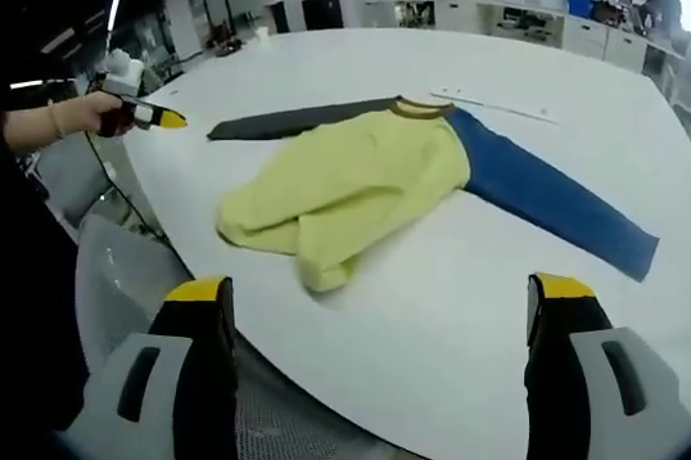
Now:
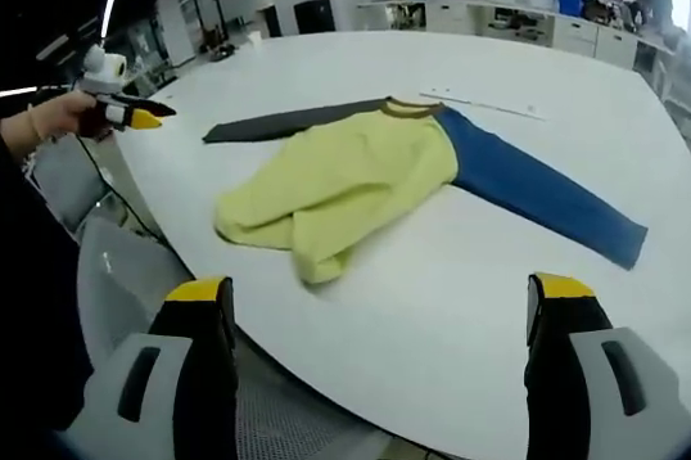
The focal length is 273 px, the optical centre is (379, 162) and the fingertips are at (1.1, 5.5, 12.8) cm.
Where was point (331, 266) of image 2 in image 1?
[336, 274]
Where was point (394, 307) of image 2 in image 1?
[402, 317]
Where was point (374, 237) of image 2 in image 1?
[382, 243]
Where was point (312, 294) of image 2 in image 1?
[316, 302]
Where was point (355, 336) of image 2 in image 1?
[359, 345]
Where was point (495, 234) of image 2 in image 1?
[506, 242]
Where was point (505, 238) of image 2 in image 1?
[516, 246]
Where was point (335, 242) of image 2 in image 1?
[342, 248]
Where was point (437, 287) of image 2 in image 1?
[446, 296]
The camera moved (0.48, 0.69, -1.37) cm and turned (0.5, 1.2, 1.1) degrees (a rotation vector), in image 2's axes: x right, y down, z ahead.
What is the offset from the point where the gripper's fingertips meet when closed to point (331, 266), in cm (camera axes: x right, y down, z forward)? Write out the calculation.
Same point in image 1: (336, 274)
Lens distortion: small
With the camera's turn undone = (336, 274) rotated by (-0.5, -1.2, -1.1) degrees = (332, 278)
Shift in y = 278 − 266 = 12 px
Pixels from centre = 278 − 162 = 116 px
Depth = (focal length × move down − pixels from centre × move ahead) / shift = (273 × 0.69 − 116 × (-1.37)) / 12 = (188.37 − (-158.92)) / 12 = 347.29 / 12 = 28.9 cm
Right of the camera ≈ -5.5 cm
Down from the camera ≈ 11.9 cm
From the fingertips = (right, down, depth) − fingertips = (-5.5, 11.9, 28.9) − (1.1, 5.5, 12.8) = (-6.6, 6.4, 16.1) cm
Would the fingertips close on that exact spot? no
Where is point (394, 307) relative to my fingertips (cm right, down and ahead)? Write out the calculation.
Same point in image 1: (402, 317)
Lens distortion: too large to triangulate
Depth ≈ 25.5 cm
Right of the camera ≈ 1.6 cm
Down from the camera ≈ 15.2 cm
From the fingertips = (right, down, depth) − fingertips = (1.6, 15.2, 25.5) − (1.1, 5.5, 12.8) = (0.5, 9.7, 12.7) cm
Would the fingertips close on that exact spot? no
